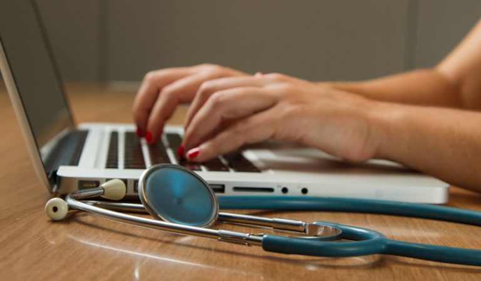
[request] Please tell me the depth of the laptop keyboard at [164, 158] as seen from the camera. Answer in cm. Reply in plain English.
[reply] The distance between the lens and the laptop keyboard at [164, 158] is 64.8 centimeters.
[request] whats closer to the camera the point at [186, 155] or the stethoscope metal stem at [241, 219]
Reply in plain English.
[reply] Between the point at [186, 155] and the stethoscope metal stem at [241, 219], the one closer to the camera is the stethoscope metal stem at [241, 219].
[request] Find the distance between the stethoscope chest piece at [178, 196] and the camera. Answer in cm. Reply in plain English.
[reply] In this image, the depth of the stethoscope chest piece at [178, 196] is roughly 48.5 centimeters.
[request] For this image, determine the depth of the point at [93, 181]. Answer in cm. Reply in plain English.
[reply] The camera sees the point at [93, 181] at a depth of 54.3 centimeters.
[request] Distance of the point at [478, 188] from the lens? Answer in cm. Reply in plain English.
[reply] The range from the camera to the point at [478, 188] is 61.4 centimeters.
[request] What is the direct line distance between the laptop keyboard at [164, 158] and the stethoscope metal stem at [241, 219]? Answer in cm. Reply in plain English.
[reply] Between the laptop keyboard at [164, 158] and the stethoscope metal stem at [241, 219], the distance is 16.5 centimeters.
